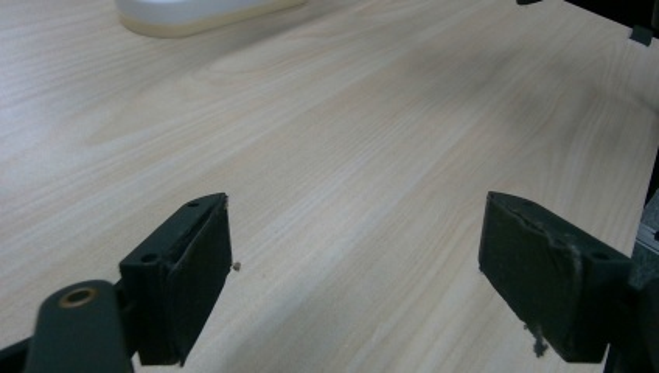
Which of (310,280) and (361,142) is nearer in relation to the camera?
(310,280)

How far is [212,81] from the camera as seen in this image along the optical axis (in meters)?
0.215

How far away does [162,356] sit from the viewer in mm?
66

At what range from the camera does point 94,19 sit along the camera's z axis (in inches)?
9.31

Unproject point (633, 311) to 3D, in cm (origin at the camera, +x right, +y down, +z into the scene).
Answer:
(5.5, 2.3, 6.1)

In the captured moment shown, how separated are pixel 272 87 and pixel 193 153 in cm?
7.3

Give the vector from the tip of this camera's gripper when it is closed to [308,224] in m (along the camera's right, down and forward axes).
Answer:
(-0.020, 0.010, 0.047)

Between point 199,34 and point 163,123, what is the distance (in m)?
0.097

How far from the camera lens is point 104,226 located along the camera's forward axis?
0.143 meters

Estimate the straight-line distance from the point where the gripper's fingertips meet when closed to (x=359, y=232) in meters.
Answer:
0.051

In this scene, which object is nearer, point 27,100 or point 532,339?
point 532,339

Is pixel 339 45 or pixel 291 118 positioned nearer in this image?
pixel 291 118

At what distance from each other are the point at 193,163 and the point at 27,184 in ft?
0.231

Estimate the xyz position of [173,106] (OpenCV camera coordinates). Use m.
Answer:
(-0.091, -0.047, 0.195)

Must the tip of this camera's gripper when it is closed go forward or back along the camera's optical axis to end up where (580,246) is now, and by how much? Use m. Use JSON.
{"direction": "back", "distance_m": 0.047}

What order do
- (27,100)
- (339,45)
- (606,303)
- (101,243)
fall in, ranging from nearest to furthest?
(606,303) → (101,243) → (27,100) → (339,45)

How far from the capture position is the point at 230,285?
0.447 feet

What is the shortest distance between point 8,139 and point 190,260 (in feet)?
0.525

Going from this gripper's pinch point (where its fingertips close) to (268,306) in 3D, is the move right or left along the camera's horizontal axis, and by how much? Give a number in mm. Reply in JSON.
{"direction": "left", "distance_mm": 34}

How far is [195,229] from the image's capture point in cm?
7.8

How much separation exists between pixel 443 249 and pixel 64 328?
0.484 feet

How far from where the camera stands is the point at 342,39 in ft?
0.896

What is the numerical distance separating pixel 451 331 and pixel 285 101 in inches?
6.17

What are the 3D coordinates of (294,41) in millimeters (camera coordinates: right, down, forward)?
(-27, -113, 260)

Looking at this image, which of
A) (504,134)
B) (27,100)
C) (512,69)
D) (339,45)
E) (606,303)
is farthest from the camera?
(512,69)

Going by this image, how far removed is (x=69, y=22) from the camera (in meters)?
0.230

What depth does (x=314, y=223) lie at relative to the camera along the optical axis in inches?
6.35
